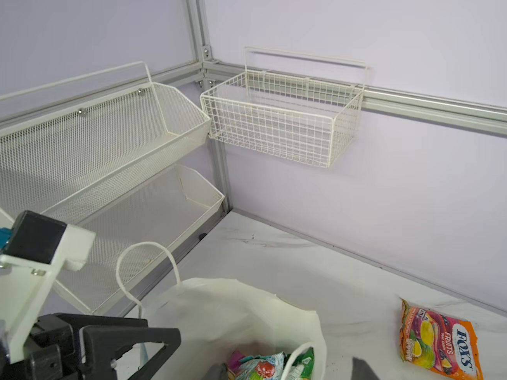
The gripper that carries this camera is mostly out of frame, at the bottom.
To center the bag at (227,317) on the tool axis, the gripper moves 0.091 metres to the left and 0.222 metres down.
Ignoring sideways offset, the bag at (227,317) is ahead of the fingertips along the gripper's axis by 0.249 metres.
